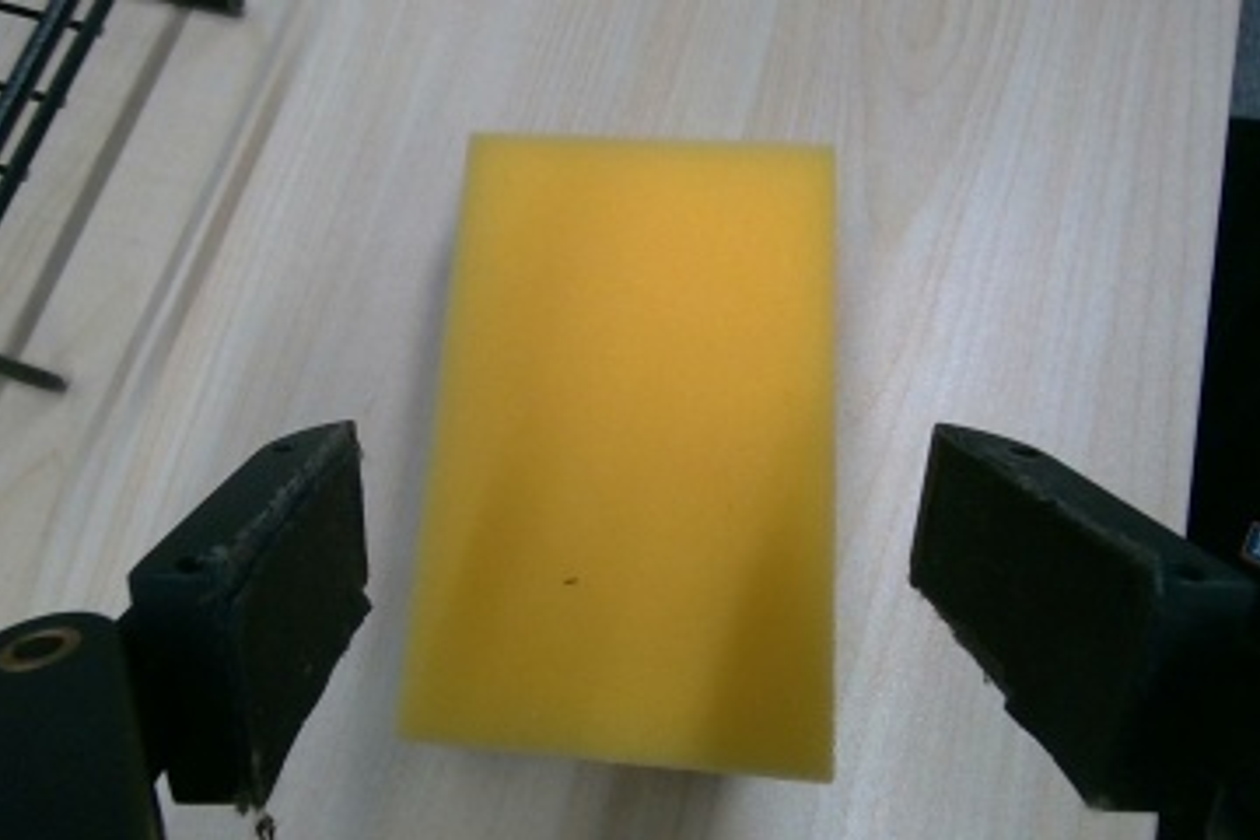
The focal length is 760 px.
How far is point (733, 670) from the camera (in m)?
0.121
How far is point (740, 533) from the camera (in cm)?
12.6
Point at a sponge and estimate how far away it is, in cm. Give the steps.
Position in the image: (638, 435)
Opposite edges: (614, 762), (668, 142)
Size in pixels = √((668 − 614)² + (762 − 142)²) = 622 px
Actual size ≈ 11.0 cm
Depth = focal length × actual size / size in pixels = 760 × 11.0 / 622 = 13.4 cm
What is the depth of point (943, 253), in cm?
17.1
